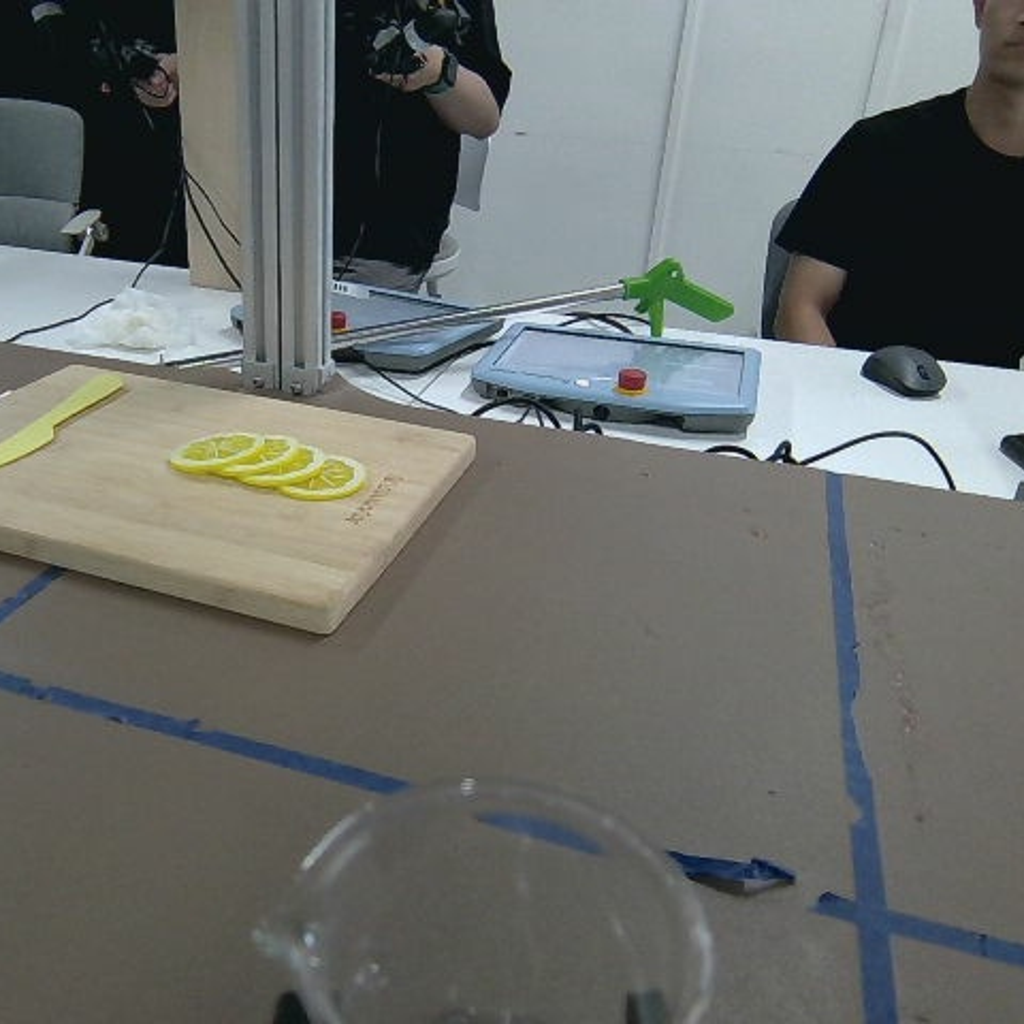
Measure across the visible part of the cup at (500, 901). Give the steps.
True span ≈ 14.4 cm
Opposite edges: (280, 901), (696, 901)
Span in the image = 696 - 280 = 416 px
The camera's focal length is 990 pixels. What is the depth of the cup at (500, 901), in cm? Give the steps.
Depth = focal length × true span / span in the image = 990 × 14.4 / 416 = 34.3 cm
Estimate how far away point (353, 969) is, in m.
0.312
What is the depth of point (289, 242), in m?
0.704
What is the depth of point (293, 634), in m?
0.481
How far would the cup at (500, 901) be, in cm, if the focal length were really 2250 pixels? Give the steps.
Depth = focal length × true span / span in the image = 2250 × 14.4 / 416 = 77.9 cm
